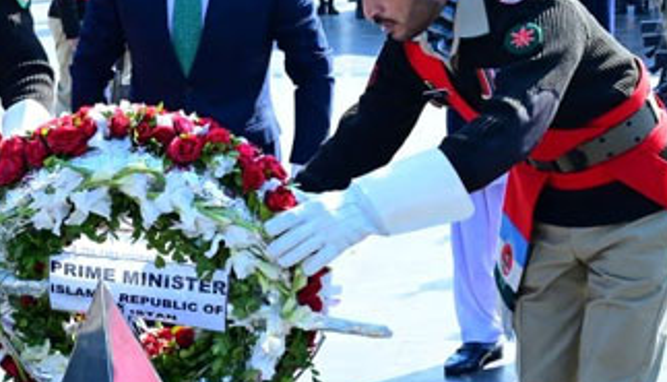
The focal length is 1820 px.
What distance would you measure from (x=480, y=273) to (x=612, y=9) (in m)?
1.05

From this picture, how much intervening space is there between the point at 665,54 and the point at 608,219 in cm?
865

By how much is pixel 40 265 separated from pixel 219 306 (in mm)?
412

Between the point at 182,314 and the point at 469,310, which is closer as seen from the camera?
the point at 182,314

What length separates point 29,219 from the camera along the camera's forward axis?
3728 mm

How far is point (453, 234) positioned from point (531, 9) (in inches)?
103

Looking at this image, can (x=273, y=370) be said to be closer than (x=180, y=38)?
Yes

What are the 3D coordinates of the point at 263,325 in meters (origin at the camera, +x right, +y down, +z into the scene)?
(-0.14, 0.27, 3.70)

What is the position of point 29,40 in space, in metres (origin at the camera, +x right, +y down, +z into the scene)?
(-0.81, -0.40, 4.85)

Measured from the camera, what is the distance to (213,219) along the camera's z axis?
3586 mm

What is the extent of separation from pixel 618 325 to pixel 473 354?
2.27 metres

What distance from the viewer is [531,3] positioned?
4084mm

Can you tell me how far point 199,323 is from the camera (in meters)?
3.70

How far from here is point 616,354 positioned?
445 cm

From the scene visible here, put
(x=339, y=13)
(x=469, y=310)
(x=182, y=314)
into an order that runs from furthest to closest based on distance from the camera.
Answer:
(x=339, y=13) → (x=469, y=310) → (x=182, y=314)

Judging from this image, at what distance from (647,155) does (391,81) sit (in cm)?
64

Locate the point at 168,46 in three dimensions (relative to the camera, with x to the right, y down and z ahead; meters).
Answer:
(-0.46, -0.40, 5.03)

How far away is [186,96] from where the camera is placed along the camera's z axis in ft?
16.5

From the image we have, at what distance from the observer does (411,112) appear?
455cm

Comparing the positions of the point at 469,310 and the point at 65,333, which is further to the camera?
the point at 469,310

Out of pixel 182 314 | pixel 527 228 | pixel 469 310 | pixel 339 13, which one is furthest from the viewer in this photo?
pixel 339 13

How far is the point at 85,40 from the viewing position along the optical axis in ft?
17.1

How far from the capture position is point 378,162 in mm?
4476
